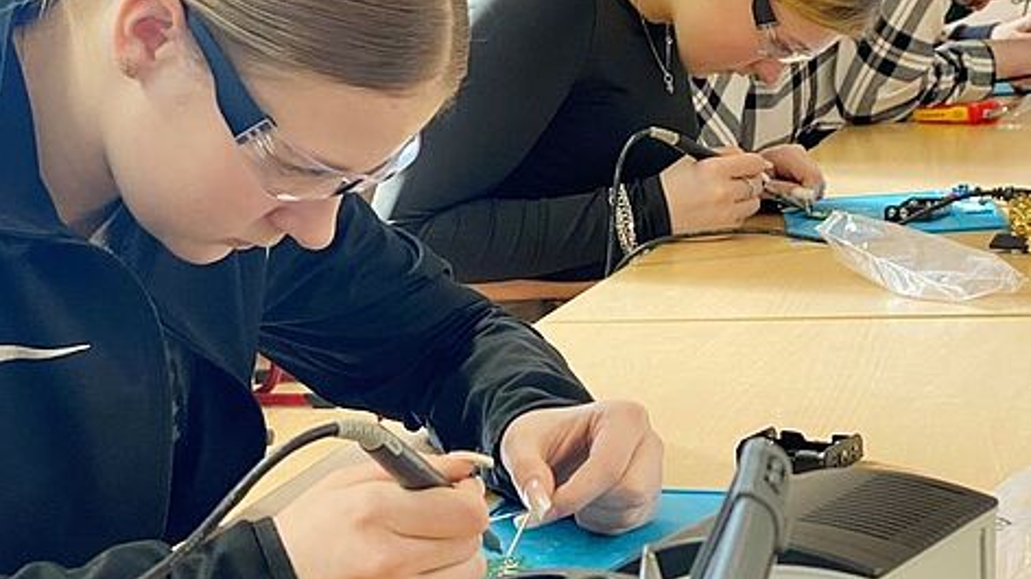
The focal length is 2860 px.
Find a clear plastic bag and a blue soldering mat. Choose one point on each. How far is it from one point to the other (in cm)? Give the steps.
Clear plastic bag: at (916, 261), depth ≈ 238.4 cm
Blue soldering mat: at (597, 545), depth ≈ 176.5 cm
Offset in the image plane ≈ 34.5 cm
Depth offset = 238.4 − 176.5 = 61.9 cm
Distance = √(offset in the image plane² + depth offset²) = √(34.5² + 61.9²) = 70.9 cm
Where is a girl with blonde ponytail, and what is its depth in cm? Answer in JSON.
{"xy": [638, 51], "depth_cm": 267.8}
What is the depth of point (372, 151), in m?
1.709
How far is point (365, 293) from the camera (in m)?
2.029
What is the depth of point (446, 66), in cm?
172.5
